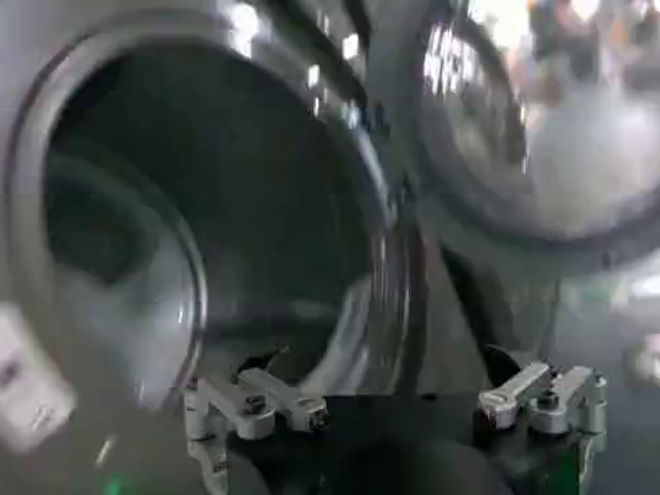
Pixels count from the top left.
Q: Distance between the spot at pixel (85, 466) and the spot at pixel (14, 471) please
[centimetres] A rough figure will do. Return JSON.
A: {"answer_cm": 3}
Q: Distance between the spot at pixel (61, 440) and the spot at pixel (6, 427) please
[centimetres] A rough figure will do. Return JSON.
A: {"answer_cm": 3}
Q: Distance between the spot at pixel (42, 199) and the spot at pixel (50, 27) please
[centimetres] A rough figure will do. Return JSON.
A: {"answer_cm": 12}
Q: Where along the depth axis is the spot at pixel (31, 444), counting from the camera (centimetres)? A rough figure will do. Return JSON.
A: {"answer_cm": 27}
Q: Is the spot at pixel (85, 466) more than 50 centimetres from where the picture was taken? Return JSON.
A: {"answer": false}
